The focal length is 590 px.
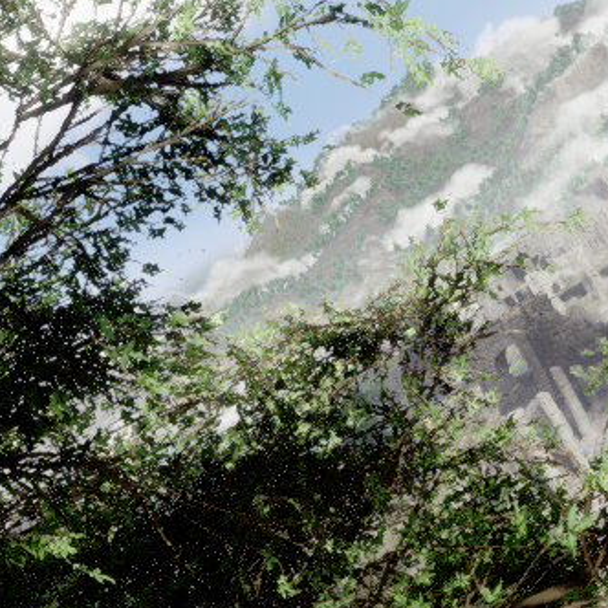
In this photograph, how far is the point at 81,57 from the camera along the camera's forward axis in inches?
89.7

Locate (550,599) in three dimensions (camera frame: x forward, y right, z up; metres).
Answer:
(1.72, 0.77, -0.93)

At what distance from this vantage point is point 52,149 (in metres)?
2.26

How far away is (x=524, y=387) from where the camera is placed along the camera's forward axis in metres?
48.2

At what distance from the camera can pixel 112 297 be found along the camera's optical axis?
3265 mm

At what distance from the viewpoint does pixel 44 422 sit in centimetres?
316

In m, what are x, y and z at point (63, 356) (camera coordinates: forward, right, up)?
(2.32, -0.88, -0.20)

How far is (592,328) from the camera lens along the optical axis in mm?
30448

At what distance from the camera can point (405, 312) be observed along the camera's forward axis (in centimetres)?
538

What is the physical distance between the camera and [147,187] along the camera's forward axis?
2.71 meters

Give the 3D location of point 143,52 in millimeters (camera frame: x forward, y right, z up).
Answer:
(2151, -538, 868)

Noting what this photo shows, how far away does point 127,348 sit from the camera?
6.92ft
